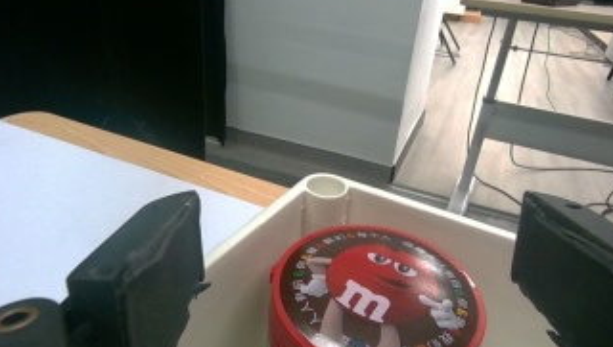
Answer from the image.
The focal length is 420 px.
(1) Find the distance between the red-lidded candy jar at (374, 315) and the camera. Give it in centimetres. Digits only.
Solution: 11.1
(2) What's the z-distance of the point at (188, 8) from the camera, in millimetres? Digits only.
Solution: 1135
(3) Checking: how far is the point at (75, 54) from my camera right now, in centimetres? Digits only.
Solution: 117.7
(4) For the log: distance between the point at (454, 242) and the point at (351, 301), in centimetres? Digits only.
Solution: 5.6
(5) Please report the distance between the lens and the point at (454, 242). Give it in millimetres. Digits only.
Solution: 150
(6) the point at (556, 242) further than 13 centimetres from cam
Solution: No.
